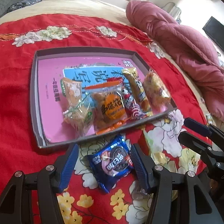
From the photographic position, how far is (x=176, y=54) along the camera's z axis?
58.2 cm

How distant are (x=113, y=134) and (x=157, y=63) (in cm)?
39.0

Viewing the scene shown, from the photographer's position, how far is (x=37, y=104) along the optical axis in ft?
0.530

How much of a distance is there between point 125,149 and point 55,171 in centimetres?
12.7

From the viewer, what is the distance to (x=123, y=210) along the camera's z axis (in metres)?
0.127

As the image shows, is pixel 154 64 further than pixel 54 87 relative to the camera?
Yes

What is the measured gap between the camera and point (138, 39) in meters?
0.474

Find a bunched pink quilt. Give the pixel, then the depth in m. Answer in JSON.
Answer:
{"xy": [191, 50], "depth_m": 0.521}

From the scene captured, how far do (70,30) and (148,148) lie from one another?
0.444m

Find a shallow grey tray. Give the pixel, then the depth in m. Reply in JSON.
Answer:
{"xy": [33, 92], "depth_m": 0.156}

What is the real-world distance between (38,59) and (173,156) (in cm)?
38.5

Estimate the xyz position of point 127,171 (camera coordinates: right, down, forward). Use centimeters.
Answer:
(2.4, 9.1, 15.6)

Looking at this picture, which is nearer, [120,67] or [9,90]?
[9,90]

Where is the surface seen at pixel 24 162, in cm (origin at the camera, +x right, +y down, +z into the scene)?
(-11.5, 6.6, 10.7)

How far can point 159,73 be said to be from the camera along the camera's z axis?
1.213 ft

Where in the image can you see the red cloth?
(0, 100)

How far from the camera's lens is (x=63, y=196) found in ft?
0.365

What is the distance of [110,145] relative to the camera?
0.168m

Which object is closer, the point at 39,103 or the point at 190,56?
the point at 39,103

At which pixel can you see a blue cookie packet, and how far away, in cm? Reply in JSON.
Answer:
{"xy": [111, 162], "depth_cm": 15.2}

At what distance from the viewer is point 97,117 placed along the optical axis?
0.176 meters
